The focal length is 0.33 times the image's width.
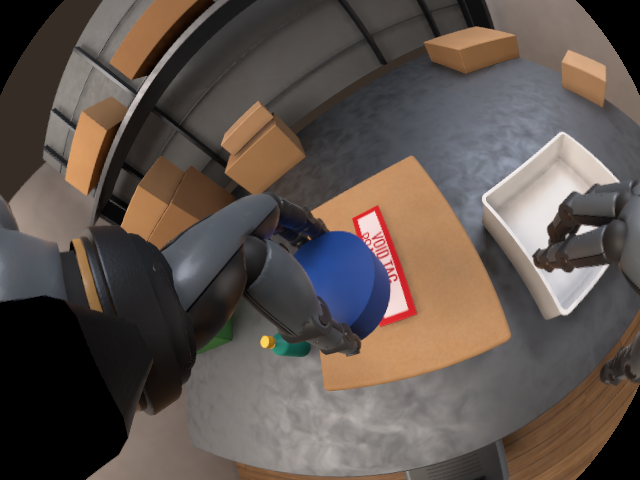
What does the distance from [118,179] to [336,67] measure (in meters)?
1.83

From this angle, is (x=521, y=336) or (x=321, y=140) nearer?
(x=521, y=336)

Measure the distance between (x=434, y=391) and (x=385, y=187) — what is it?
0.42 metres

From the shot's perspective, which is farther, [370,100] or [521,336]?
[370,100]

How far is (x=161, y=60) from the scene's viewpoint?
0.49m

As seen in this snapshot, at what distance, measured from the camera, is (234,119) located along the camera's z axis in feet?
3.75

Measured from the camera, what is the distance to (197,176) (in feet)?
3.27

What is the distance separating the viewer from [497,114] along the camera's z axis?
428 millimetres

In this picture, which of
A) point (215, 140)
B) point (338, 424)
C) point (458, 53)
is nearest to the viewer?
point (338, 424)

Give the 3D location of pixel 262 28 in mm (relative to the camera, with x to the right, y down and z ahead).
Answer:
(-328, -1205, 741)

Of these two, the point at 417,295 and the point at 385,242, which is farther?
the point at 385,242

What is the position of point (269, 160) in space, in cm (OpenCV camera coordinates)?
(-23.1, -36.4, 90.4)

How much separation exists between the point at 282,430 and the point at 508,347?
1.853 ft

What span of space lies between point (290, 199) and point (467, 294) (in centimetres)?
72.7

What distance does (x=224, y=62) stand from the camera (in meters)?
0.84

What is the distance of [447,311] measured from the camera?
0.804 feet

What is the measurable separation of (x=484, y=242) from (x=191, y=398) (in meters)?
1.23

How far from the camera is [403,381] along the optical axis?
329 millimetres

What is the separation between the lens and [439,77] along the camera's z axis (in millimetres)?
667

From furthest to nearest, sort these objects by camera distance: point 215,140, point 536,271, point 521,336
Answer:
point 215,140, point 521,336, point 536,271

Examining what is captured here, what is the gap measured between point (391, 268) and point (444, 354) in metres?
0.16

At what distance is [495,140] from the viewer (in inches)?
16.16

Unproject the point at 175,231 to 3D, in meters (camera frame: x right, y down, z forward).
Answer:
(-0.709, -0.042, 0.871)
